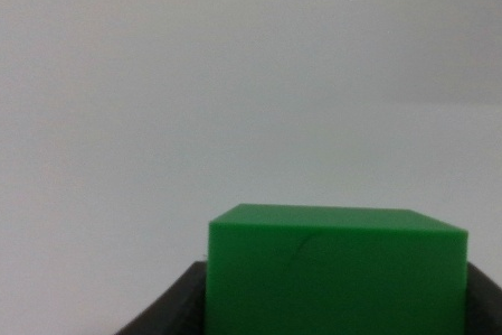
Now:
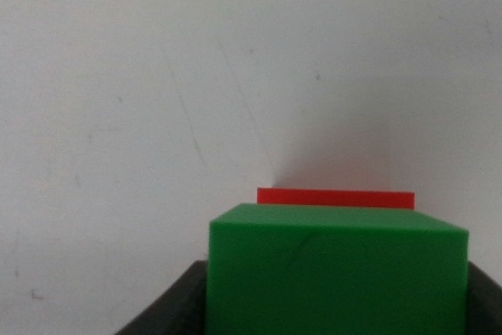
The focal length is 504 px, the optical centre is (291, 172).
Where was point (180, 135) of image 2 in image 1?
out of view
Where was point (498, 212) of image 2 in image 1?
out of view
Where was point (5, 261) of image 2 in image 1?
out of view
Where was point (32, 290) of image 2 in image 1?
out of view
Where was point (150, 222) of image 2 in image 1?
out of view
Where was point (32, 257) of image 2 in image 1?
out of view
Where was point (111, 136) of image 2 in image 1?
out of view
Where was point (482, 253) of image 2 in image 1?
out of view
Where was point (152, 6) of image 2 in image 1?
out of view
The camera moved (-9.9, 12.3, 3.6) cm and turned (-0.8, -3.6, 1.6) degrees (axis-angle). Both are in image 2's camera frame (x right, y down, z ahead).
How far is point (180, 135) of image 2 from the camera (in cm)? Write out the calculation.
In image 1: out of view, so can't triangulate
Depth: about 20.8 cm
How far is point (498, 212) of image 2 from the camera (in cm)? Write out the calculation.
In image 1: out of view, so can't triangulate
Depth: about 20.5 cm
